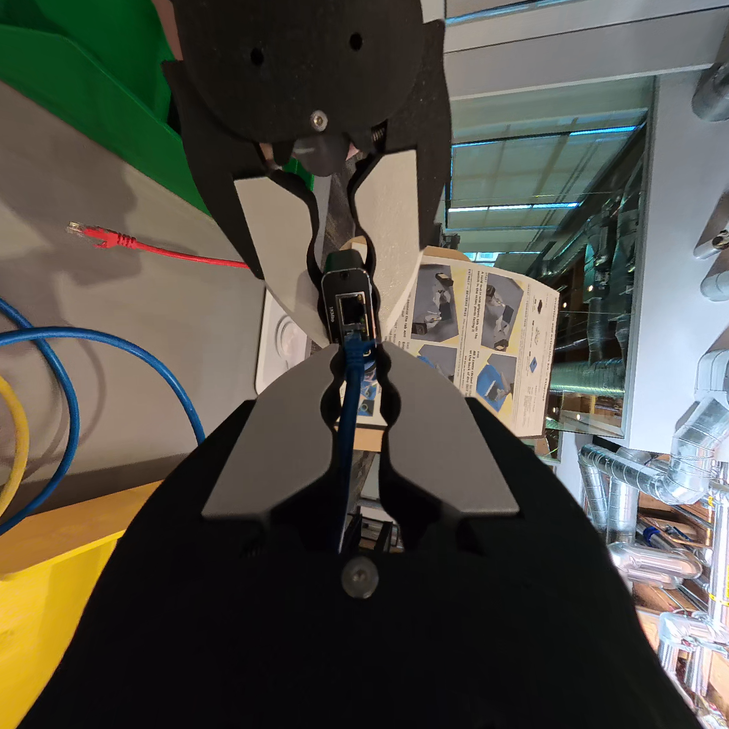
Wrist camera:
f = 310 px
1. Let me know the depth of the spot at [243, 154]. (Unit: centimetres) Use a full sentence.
Along the camera's viewing axis, the spot at [243, 154] is 10.9 centimetres out.
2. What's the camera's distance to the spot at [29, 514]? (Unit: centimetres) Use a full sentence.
The spot at [29, 514] has a depth from the camera of 24.6 centimetres.
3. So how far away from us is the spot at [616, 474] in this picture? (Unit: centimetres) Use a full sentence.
Seen from the camera, the spot at [616, 474] lies at a depth of 260.5 centimetres.
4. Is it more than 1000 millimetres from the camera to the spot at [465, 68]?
Yes
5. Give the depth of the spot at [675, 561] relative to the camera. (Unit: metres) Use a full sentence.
The estimated depth of the spot at [675, 561] from the camera is 2.417 metres.
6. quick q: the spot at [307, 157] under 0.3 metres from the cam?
Yes
